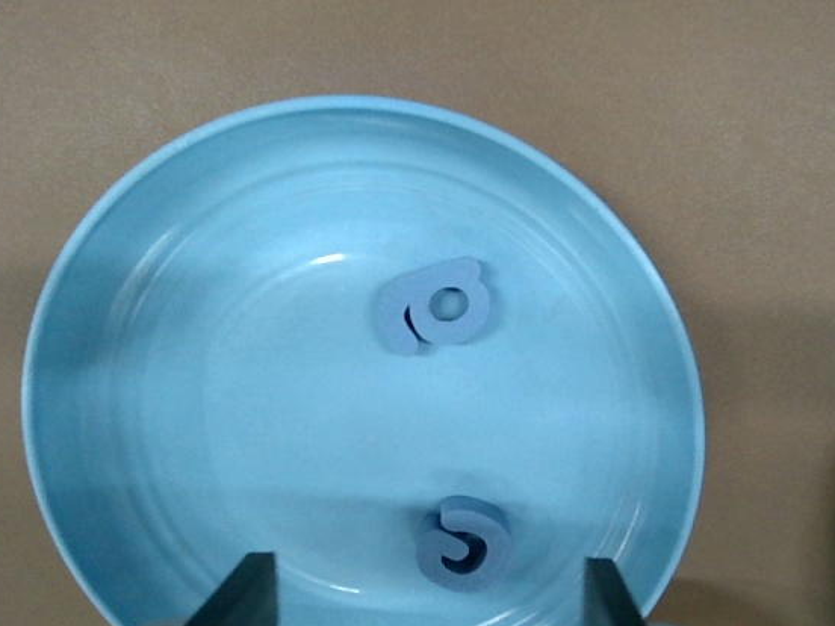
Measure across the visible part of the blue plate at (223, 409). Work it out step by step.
Actual span: about 19.2 cm
Edges: (23, 411), (701, 411)
Span in pixels = 701 - 23 = 678 px
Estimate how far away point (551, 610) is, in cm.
19.2
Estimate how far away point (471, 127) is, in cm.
14.6
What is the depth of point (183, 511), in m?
0.194
